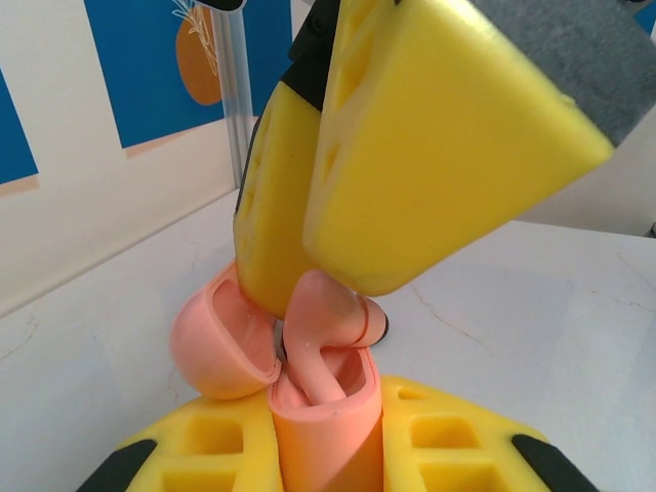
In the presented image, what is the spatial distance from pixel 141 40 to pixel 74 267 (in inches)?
13.44

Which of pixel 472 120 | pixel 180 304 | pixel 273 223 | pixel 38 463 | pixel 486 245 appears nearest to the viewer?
pixel 472 120

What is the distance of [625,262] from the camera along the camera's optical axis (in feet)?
1.660

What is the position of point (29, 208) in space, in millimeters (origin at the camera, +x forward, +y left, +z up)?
(479, 360, 44)

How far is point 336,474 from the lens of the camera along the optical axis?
6.7 centimetres

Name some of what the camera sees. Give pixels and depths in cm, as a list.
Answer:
- pink charging case [326, 435]: 6.5 cm

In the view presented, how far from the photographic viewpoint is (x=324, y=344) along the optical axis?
81mm

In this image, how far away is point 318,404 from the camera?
0.073 m

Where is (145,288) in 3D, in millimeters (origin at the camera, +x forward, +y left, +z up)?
(484, 221, -52)

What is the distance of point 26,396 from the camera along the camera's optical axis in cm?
33.9

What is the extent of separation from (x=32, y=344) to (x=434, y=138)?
479mm

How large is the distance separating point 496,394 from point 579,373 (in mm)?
81

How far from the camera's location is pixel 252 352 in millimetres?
77

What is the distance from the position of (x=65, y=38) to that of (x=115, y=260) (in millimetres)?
282

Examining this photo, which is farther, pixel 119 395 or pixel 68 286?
pixel 68 286

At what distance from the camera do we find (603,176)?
2.002ft

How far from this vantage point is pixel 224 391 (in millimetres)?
70

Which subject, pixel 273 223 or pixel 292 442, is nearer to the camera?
pixel 292 442
